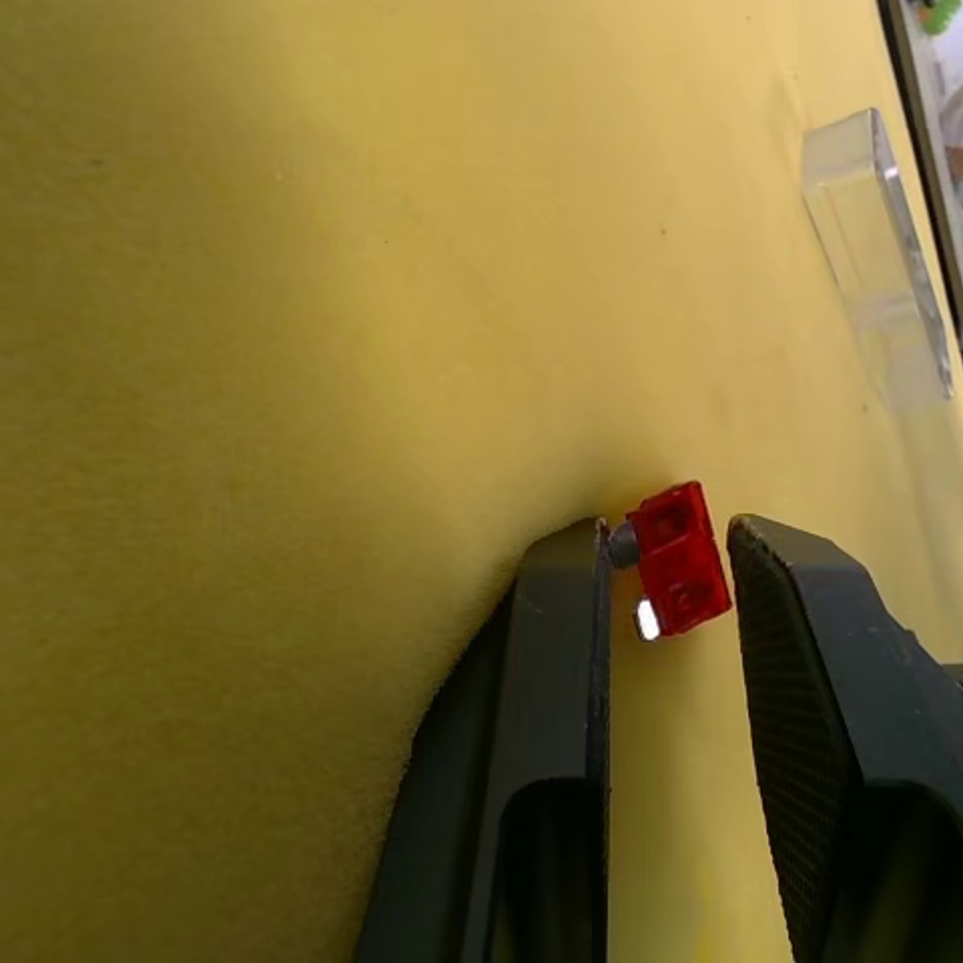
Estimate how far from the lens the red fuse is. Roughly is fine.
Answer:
About 4 inches.
